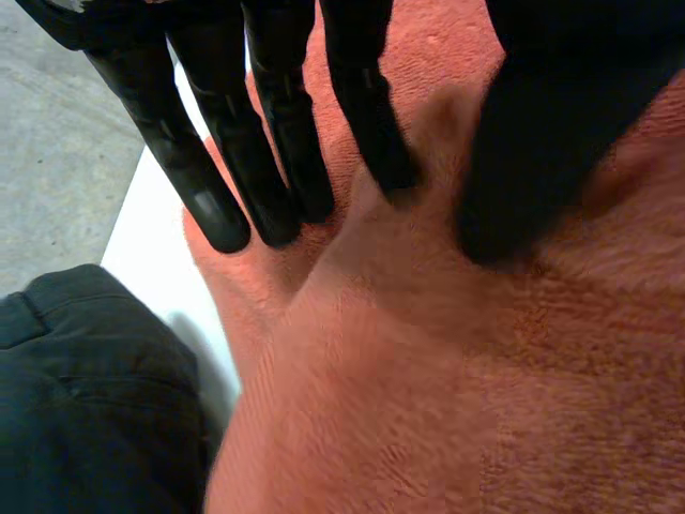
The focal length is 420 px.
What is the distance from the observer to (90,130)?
1.525 feet

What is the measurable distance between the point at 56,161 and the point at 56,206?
0.048 meters

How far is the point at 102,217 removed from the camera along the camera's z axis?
0.476 m

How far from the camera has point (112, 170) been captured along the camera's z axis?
482 mm

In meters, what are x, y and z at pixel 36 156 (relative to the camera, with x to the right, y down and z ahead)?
(-0.319, -0.108, 0.433)

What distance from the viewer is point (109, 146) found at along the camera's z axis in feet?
1.571

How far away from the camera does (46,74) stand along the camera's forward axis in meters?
0.435

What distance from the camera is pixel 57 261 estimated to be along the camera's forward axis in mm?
448

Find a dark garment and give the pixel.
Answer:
(87, 397)

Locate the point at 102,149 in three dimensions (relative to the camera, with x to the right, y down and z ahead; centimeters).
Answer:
(-27.4, -12.6, 47.4)

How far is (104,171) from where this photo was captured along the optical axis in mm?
476

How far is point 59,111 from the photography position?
444 mm
